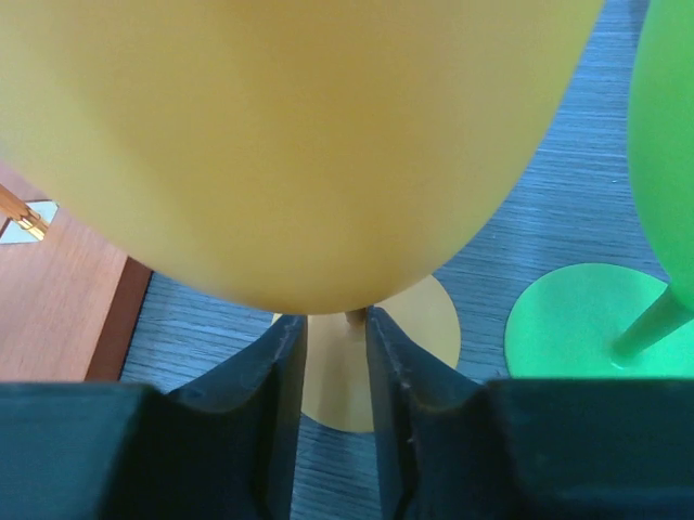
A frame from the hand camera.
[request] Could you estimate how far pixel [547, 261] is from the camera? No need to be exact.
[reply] Around 17 centimetres
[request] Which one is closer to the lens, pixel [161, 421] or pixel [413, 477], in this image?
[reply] Pixel [161, 421]
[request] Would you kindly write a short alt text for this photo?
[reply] A robot gripper reaches around the stem of a yellow goblet, with a green goblet to its right.
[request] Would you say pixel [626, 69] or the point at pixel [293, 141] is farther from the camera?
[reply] Pixel [626, 69]
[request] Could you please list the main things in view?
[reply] Yellow goblet, green goblet, brown wooden item, gripper fingers
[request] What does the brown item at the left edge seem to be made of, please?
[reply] It seems to be made of wood, or something with a wood-grain finish.
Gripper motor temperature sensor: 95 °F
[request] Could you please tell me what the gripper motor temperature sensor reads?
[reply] 95 °F
